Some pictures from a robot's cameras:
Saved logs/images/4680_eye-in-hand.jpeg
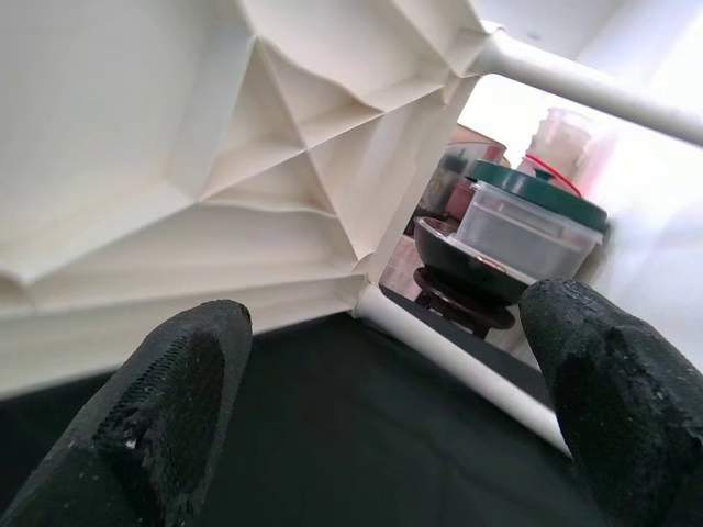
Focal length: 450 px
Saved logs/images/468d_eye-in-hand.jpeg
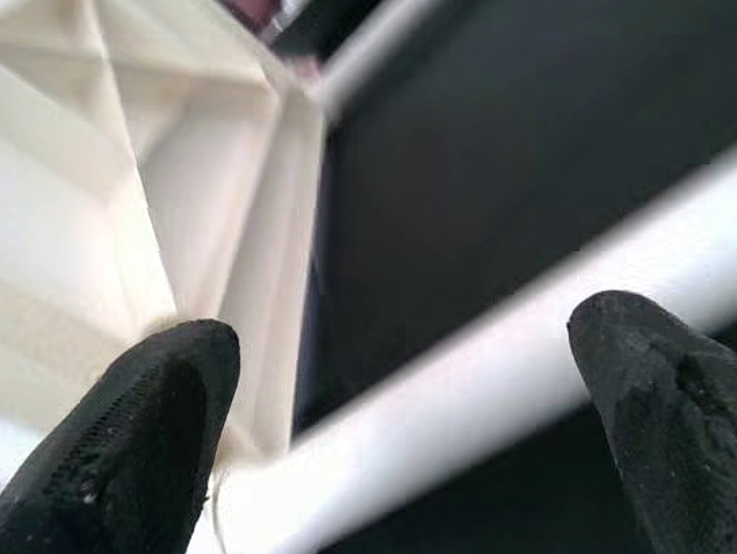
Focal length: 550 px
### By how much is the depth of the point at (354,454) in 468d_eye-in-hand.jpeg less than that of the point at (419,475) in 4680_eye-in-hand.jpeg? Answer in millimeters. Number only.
168

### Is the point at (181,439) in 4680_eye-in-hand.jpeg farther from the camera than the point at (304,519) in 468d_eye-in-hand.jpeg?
No.

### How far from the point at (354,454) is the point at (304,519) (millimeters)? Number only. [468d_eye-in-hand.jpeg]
28

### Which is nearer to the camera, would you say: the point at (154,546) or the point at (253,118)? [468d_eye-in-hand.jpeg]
point at (154,546)

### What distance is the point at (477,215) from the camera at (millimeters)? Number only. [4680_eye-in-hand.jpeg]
984

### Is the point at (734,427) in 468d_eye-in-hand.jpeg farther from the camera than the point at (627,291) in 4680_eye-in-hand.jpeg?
No.

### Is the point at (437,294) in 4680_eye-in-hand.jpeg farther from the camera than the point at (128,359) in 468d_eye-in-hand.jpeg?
Yes.

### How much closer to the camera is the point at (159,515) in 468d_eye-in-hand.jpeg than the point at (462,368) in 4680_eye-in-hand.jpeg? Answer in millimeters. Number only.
449

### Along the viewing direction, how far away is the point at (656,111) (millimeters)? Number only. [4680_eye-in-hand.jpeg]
421

